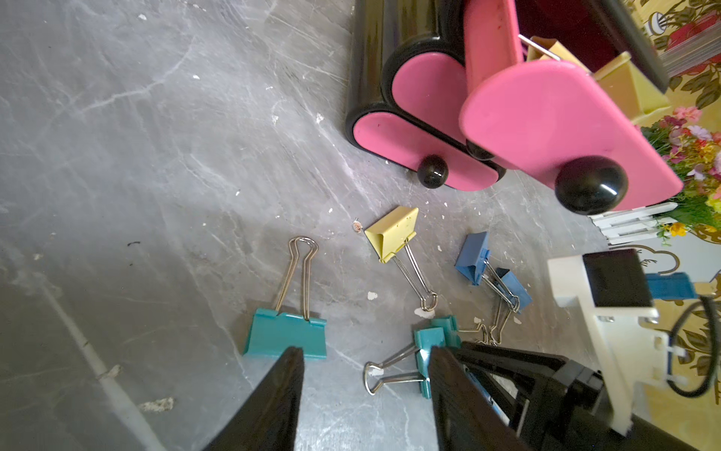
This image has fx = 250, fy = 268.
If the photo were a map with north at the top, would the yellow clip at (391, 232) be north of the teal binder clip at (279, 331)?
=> yes
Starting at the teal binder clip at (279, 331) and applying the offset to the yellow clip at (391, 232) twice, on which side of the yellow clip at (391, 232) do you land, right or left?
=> right
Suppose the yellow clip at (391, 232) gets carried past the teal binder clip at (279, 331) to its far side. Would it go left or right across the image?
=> left
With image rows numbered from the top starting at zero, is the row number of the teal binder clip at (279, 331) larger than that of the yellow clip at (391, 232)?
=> yes
